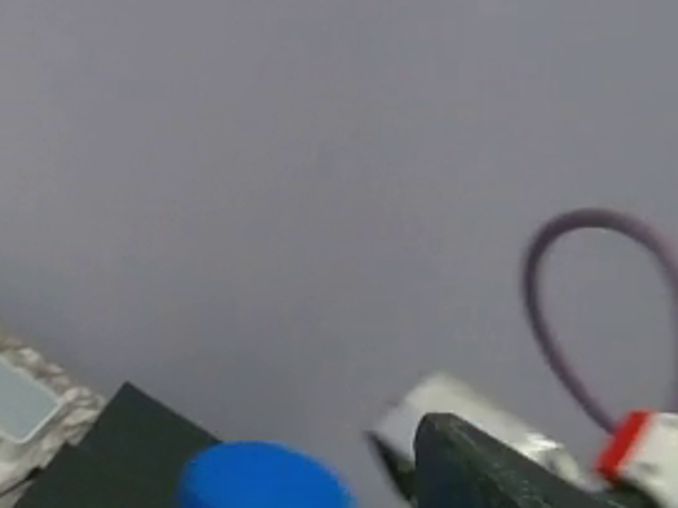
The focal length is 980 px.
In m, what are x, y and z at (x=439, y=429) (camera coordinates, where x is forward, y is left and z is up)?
(0.142, -0.014, -0.025)

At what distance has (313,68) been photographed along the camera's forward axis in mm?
703

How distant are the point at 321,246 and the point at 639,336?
0.230 m

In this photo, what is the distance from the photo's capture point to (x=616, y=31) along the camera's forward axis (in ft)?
2.162

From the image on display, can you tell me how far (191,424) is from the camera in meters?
0.776

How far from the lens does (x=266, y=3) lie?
694 mm

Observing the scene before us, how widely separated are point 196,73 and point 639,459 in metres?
0.554

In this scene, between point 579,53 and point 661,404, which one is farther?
point 661,404

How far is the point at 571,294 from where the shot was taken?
2.370 feet

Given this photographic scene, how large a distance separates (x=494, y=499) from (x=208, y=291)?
2.207 ft

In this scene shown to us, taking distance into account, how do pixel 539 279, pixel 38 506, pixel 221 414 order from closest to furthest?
pixel 38 506
pixel 539 279
pixel 221 414

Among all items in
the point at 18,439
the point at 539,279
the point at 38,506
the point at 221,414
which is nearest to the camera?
the point at 38,506

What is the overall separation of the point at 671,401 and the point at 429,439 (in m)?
0.632

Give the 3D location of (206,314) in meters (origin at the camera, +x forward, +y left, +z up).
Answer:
(0.786, 0.108, -0.049)

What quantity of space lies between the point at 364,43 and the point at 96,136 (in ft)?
0.719

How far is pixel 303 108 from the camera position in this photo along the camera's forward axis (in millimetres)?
714

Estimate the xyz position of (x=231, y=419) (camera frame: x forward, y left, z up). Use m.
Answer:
(0.814, 0.091, -0.138)

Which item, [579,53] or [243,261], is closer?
[579,53]

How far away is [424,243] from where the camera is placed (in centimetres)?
73.0

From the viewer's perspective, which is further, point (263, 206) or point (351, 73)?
point (263, 206)

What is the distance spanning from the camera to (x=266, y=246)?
75.5 cm

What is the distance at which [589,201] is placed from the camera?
2.288 ft

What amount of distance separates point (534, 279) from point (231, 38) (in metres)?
0.272
